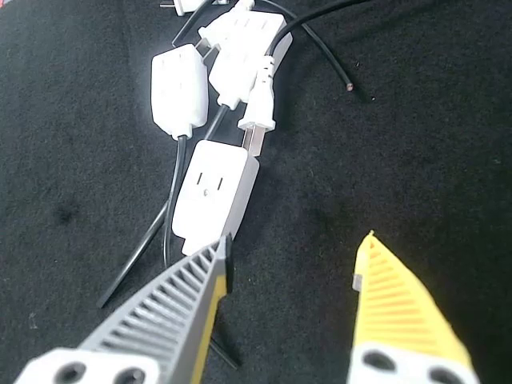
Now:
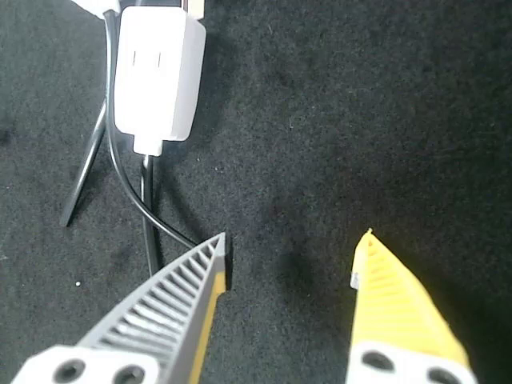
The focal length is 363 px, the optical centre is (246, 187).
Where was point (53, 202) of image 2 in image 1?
[94, 282]
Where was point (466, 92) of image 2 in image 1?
[472, 255]
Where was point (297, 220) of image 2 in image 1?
[317, 342]
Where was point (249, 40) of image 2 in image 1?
[293, 178]
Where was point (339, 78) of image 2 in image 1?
[365, 223]
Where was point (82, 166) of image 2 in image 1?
[131, 256]
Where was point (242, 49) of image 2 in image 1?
[286, 183]
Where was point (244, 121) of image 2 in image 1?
[280, 242]
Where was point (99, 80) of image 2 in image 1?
[162, 185]
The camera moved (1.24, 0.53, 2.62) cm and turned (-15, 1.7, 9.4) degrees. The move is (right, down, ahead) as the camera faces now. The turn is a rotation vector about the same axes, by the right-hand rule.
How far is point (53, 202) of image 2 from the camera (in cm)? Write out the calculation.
Same point in image 1: (94, 282)
Lens distortion: small
Without the rotation = (94, 282) rotated by (15, -1.7, -9.4) degrees = (97, 209)
Shift in x = 97 - 53 = 44 px
Pixels from centre = 97 - 246 = -149 px
Depth = (focal length * move right - pixels from centre * move ahead) / shift = (363 * 1.24 - (-149) * 2.62) / 44 = (450.12 - (-390.38)) / 44 = 840.5 / 44 = 19.1 cm
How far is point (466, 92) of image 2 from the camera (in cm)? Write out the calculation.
Same point in image 1: (472, 255)
Lens distortion: small
Without the rotation = (472, 255) rotated by (15, -1.7, -9.4) degrees = (457, 123)
Shift in y = 123 - 92 = 31 px
Pixels from centre = 123 - 187 = -64 px
Depth = (focal length * move down - pixels from centre * move ahead) / shift = (363 * 0.53 - (-64) * 2.62) / 31 = (192.39 - (-167.68)) / 31 = 360.07 / 31 = 11.6 cm
